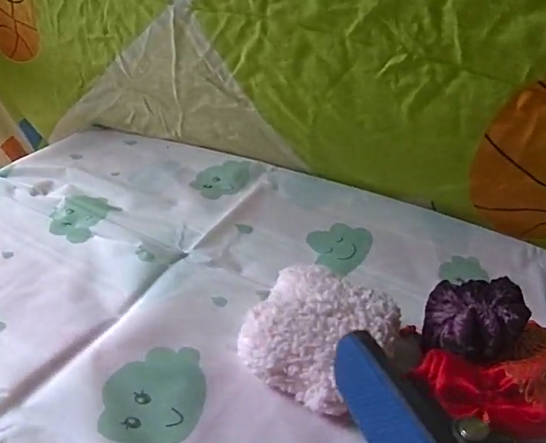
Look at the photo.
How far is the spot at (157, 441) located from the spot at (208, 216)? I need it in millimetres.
182 mm
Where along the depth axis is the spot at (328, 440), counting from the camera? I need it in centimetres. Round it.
18 cm
